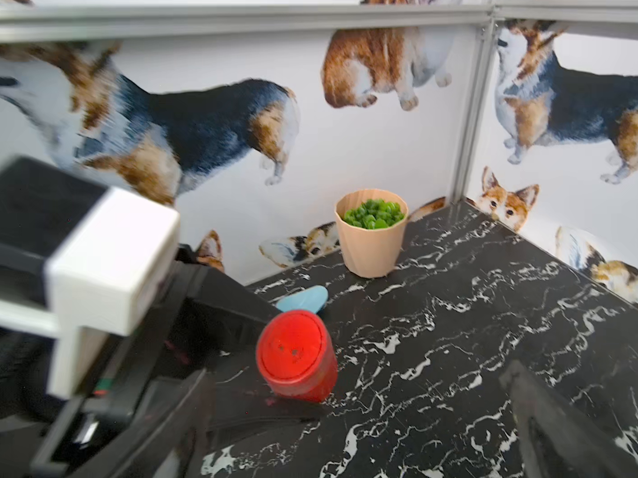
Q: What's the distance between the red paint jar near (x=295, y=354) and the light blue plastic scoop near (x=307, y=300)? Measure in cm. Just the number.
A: 39.4
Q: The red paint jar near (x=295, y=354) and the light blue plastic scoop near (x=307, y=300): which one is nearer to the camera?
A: red paint jar
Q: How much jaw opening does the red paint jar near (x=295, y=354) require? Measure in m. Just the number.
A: 0.033
